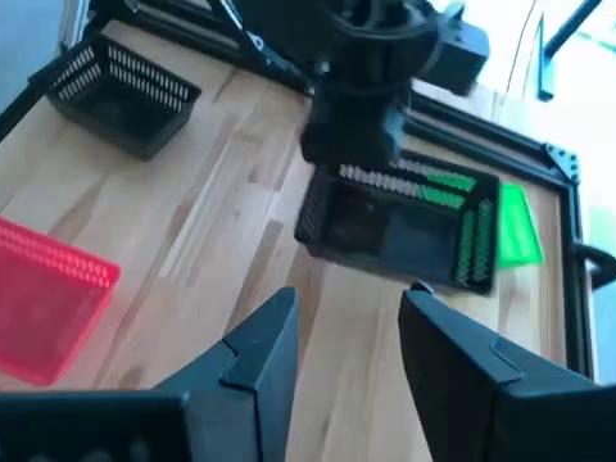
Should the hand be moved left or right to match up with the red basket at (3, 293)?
Left.

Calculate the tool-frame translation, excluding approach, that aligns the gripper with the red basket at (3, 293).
Left by 30.9 centimeters; down by 13.9 centimeters.

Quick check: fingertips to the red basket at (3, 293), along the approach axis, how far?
25.6 centimeters.

